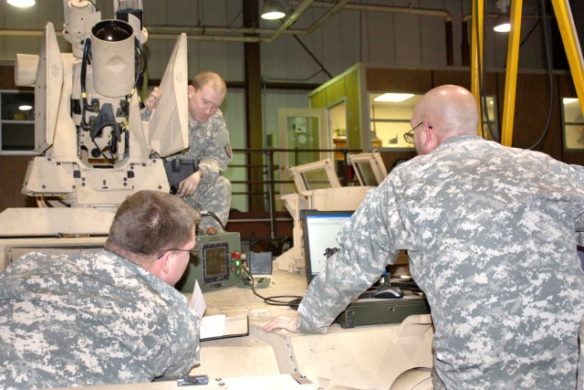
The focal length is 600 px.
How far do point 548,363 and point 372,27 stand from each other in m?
10.7

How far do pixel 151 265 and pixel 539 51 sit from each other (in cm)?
1198

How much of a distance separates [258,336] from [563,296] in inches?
37.3

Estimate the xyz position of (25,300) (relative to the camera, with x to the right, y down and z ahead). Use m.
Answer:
(-0.59, 0.23, 1.34)

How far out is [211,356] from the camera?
184 centimetres

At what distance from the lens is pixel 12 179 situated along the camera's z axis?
26.7 ft

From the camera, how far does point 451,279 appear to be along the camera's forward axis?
5.51 ft

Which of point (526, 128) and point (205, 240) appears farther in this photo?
point (526, 128)

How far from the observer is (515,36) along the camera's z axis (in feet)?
8.52

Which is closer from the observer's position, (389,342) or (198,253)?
(389,342)

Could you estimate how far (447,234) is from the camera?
1.70m

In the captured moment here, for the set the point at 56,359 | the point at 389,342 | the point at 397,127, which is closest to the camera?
the point at 56,359

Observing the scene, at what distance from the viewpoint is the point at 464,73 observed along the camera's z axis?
33.1 feet

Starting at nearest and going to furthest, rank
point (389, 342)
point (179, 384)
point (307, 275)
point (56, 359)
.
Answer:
point (179, 384)
point (56, 359)
point (389, 342)
point (307, 275)

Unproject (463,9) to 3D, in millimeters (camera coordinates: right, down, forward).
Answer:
(3360, -3638, 11844)

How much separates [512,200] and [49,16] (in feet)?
32.3

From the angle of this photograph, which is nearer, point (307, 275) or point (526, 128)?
point (307, 275)

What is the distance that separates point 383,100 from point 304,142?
1.50 metres

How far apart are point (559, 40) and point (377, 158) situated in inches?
320

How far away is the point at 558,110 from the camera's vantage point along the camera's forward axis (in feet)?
33.5

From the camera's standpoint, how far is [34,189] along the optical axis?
2.51 m

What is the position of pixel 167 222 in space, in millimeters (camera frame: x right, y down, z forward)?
(-332, 73, 1606)

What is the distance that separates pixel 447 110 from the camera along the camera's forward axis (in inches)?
76.3
